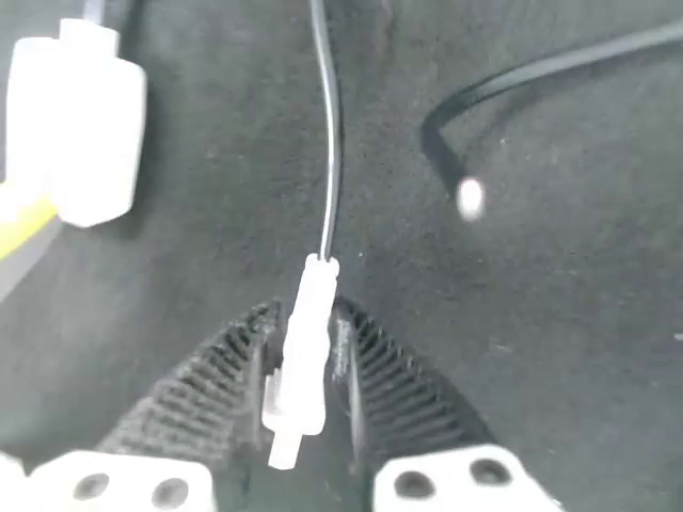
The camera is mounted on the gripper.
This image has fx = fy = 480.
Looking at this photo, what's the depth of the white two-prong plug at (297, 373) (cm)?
12.1
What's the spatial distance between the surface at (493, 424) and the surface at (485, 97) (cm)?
11.0
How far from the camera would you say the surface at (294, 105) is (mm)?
146
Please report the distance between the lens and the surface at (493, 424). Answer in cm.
17.0
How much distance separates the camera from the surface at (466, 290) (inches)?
6.2
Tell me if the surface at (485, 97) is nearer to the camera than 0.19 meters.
Yes.
